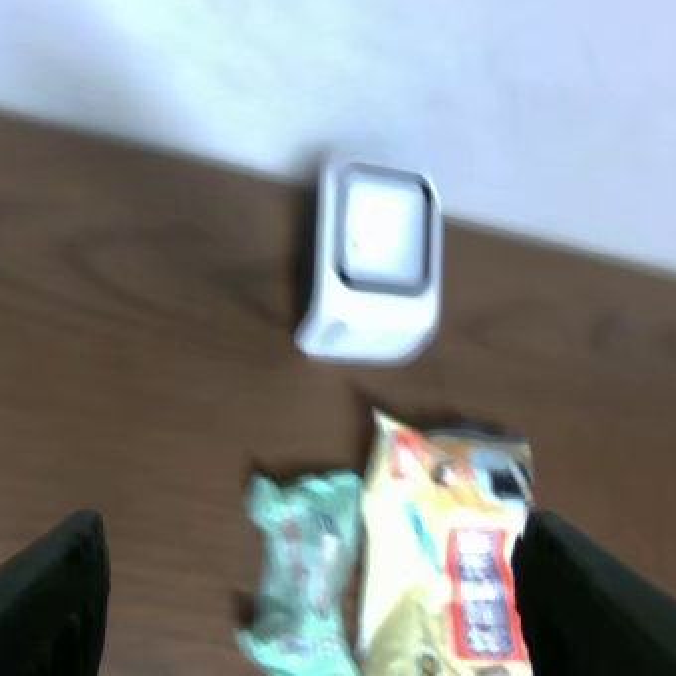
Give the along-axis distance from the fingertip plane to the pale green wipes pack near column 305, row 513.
approximately 21.5 cm
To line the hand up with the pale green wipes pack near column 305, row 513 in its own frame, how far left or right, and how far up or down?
left by 0.1 cm / down by 19.3 cm
